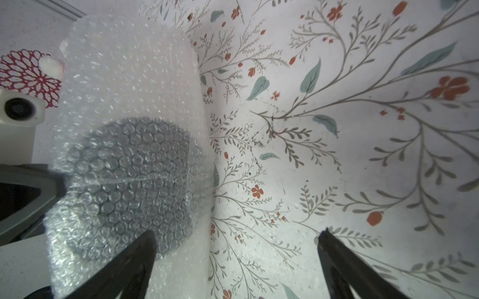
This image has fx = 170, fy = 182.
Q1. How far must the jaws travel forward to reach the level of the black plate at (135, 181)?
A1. Around 6.5 centimetres to go.

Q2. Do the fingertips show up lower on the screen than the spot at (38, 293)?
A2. No.

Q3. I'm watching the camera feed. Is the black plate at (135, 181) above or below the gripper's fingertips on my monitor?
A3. The black plate at (135, 181) appears above the gripper's fingertips in the shot.

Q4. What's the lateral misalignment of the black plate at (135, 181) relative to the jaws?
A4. It comes to 9.8 centimetres to the left.

